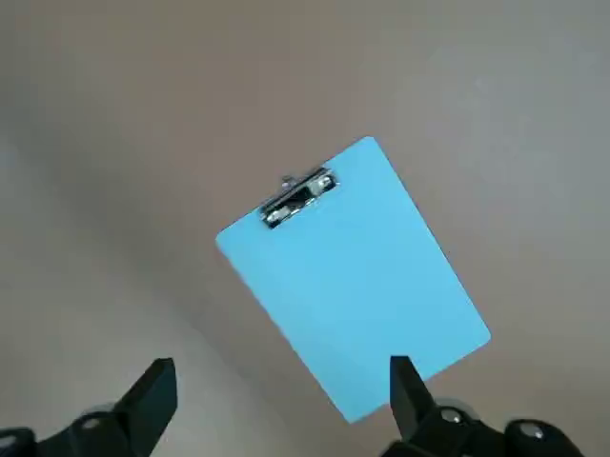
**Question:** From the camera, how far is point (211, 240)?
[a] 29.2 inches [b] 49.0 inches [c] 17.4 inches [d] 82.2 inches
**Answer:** c

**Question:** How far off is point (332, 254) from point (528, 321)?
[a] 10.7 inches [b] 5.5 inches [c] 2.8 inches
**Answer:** a

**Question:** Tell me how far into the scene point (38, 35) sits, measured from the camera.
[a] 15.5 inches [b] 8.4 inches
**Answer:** a

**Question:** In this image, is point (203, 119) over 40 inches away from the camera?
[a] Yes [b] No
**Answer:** b

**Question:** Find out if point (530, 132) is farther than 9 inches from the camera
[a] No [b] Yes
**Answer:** b

